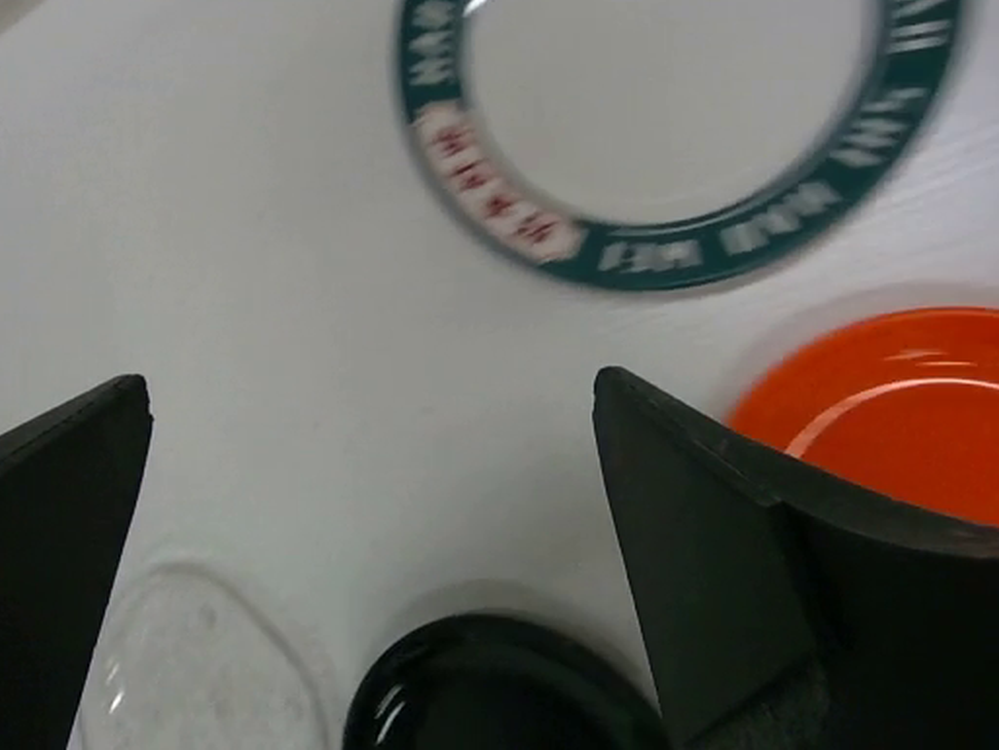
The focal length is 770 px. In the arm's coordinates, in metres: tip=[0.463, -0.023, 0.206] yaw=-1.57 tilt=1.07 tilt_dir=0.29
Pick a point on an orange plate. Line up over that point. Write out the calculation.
Orange plate: at (896, 404)
Where the gripper would land: (590, 382)
Error right in the picture ≈ 0.101 m
Error up in the picture ≈ -0.008 m
Picture right, in the arm's axes = (cos(yaw), sin(yaw)) = (cos(-1.57), sin(-1.57)) = (0.001, -1.000)
Picture up, in the arm's axes = (-sin(yaw), cos(yaw)) = (1.000, 0.001)
Move = error right * picture right + error up * picture up = 0.101 * (0.001, -1.000) + (-0.008) * (1.000, 0.001) = (-0.008, -0.101) m
New position = tip + move = (0.463, -0.023) + (-0.008, -0.101) = (0.455, -0.124) m
Distance to move = sqrt((-0.008)^2 + (-0.101)^2) = 0.101 m
Lined up already (within 0.02 m)? 0.101 >= 0.02, so no
